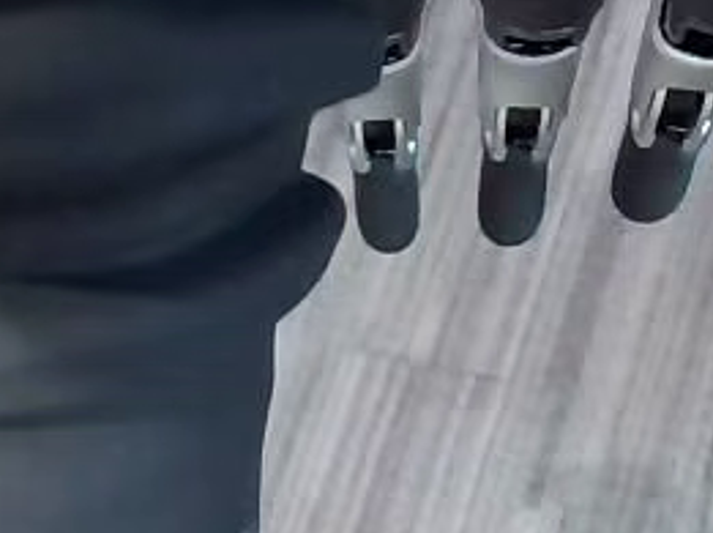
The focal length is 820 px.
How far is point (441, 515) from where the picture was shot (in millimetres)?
649

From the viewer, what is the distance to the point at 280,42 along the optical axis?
0.180 ft

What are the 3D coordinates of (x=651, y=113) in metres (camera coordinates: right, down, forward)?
(0.049, -0.025, 0.141)

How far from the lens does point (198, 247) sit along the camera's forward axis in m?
0.06

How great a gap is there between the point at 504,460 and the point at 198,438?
0.62m

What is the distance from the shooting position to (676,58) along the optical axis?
12.0cm

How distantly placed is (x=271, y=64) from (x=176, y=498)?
1.24 inches

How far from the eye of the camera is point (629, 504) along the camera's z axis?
585 millimetres

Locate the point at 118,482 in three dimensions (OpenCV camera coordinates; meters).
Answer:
(-0.017, 0.015, 0.058)

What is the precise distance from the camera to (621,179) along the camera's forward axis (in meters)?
0.17

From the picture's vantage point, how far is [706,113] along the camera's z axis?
139 mm

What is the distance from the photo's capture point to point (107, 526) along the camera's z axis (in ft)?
0.19

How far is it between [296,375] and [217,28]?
0.74 m

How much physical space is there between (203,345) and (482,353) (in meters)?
0.65

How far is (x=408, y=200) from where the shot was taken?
17.5 cm

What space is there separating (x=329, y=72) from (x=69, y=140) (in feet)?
0.06

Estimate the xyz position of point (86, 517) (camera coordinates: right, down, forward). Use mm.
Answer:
(-19, 18, 59)
